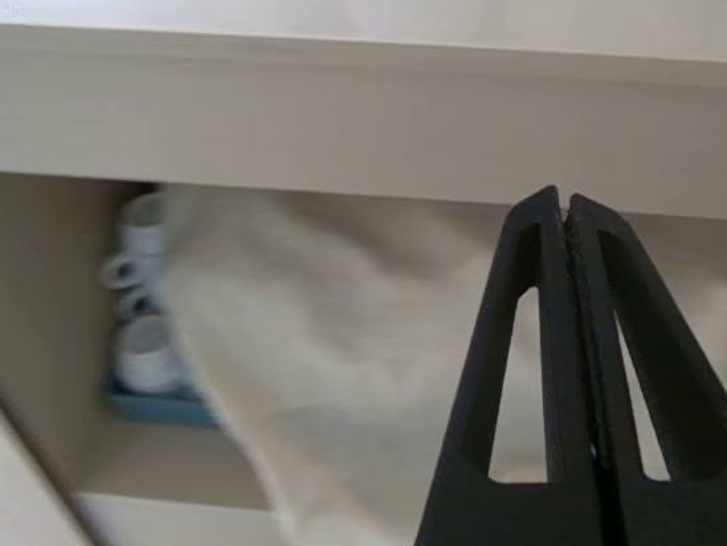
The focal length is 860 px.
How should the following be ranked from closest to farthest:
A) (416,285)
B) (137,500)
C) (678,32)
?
1. (678,32)
2. (416,285)
3. (137,500)

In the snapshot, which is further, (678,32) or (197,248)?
(197,248)

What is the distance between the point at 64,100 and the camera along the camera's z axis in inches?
19.34

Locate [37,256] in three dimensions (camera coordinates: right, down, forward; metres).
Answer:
(-0.266, -0.015, 0.764)

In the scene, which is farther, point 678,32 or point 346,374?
point 346,374

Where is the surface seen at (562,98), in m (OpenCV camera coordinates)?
(0.098, -0.086, 0.416)

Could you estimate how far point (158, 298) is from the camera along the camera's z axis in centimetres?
88.3

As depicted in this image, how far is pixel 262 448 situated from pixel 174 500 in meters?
0.107

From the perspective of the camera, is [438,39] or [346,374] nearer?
[438,39]

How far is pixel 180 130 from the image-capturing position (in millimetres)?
490

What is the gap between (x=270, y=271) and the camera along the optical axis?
0.768 metres

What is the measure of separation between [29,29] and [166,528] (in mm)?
535

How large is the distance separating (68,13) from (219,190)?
1.109 ft

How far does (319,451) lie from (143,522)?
194mm

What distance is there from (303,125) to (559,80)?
0.457ft

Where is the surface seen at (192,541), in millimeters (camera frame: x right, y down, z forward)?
(-159, 255, 862)

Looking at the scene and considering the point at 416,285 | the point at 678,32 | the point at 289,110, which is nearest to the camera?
the point at 678,32

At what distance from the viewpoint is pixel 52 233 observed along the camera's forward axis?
0.782 m

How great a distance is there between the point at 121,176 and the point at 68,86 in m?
0.065

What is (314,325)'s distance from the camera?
76.0 cm

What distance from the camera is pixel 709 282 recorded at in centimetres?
64.2

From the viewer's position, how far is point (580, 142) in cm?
43.3

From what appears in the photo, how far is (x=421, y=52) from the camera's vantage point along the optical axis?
416 mm
